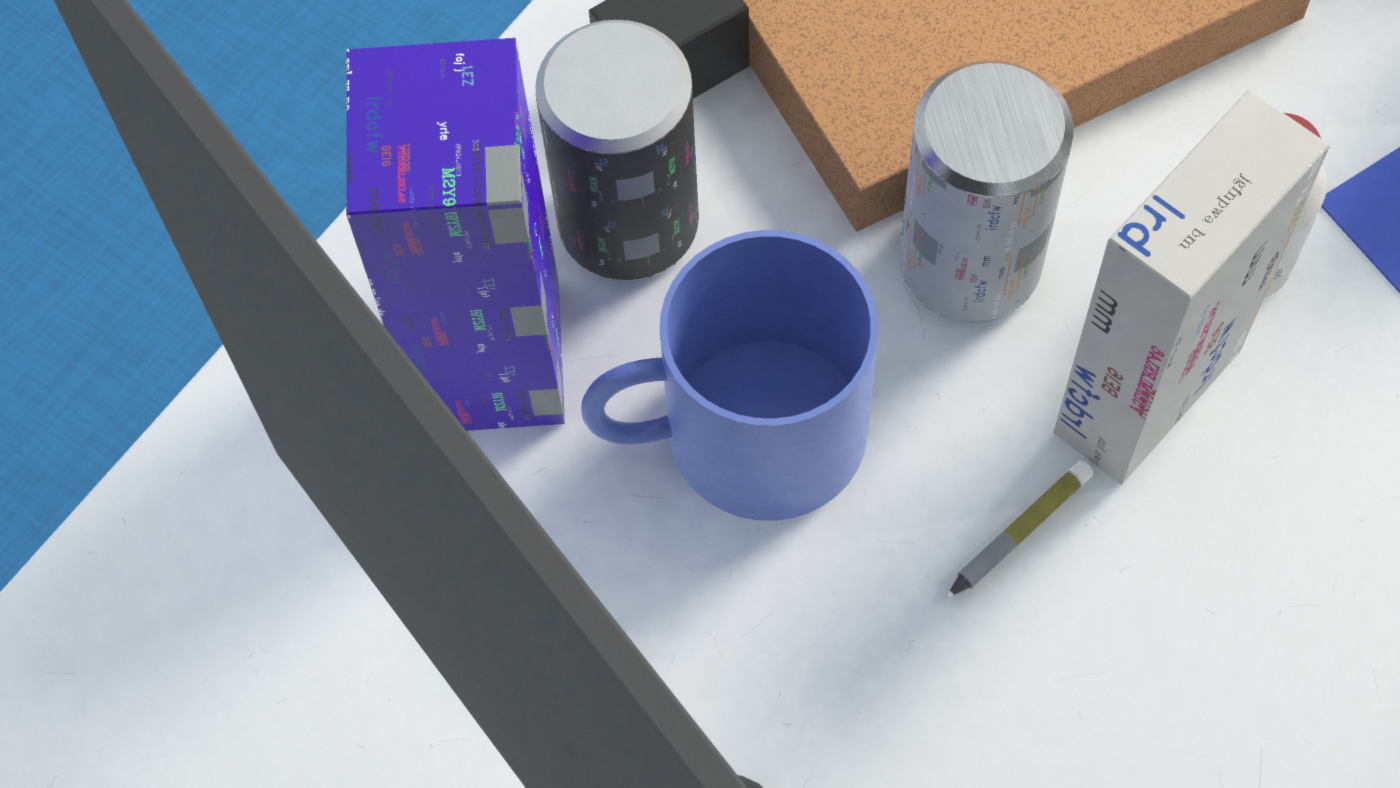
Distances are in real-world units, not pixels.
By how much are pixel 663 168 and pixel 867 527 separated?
181 mm

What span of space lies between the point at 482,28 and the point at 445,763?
1.178 meters

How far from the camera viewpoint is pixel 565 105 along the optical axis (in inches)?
37.18

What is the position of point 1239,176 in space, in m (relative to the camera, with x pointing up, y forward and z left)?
(0.082, 0.855, -0.204)

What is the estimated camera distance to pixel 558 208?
101.6 cm

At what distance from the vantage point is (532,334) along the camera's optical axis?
933 millimetres

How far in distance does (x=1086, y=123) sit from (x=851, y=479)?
21.7cm

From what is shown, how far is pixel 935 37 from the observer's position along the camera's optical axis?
1052mm

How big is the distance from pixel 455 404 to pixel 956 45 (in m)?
0.287

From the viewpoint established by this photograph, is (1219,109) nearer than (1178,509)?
No

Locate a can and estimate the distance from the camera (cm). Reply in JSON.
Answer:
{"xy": [983, 189], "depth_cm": 92.5}

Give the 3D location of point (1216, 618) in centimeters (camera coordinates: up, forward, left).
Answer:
(-9.6, 97.0, -22.2)

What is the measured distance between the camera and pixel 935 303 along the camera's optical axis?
1024 millimetres

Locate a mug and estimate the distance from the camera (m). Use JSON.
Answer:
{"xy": [758, 360], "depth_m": 1.023}

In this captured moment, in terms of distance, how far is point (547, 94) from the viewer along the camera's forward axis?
37.28 inches

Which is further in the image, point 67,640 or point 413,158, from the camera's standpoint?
point 67,640

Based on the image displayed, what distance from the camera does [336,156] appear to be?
1971 millimetres

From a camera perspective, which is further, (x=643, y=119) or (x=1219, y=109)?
(x=1219, y=109)

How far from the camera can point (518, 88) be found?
0.862 meters
